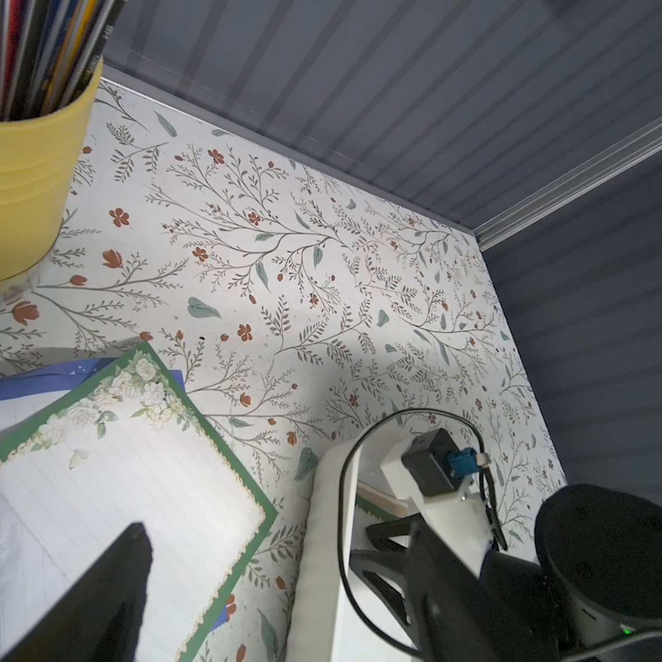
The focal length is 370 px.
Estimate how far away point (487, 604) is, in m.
0.07
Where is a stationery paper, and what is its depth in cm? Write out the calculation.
Location: (117, 458)
Edge pixels: (48, 406), (214, 621)
Apparent size = √((214 - 48)² + (621 - 406)²) = 272 px
Physical size ≈ 17.1 cm
Depth = focal length × physical size / apparent size = 370 × 17.1 / 272 = 23.3 cm
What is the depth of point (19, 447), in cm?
21.0
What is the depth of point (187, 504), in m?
0.26
